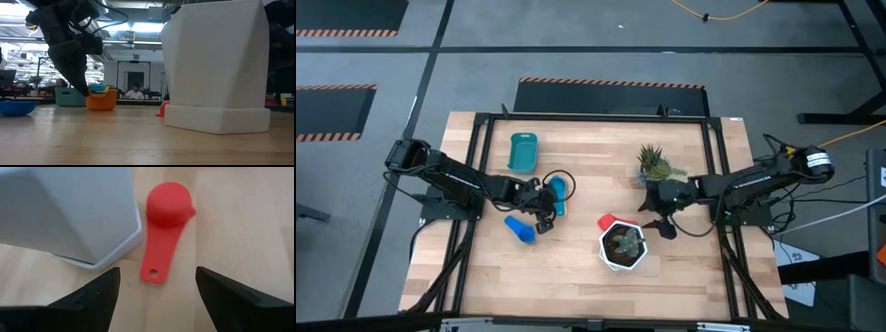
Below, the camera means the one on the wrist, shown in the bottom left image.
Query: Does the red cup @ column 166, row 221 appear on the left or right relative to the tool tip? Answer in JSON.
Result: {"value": "right"}
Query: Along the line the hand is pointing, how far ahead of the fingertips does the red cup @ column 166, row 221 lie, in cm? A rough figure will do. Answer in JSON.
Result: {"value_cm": 8}
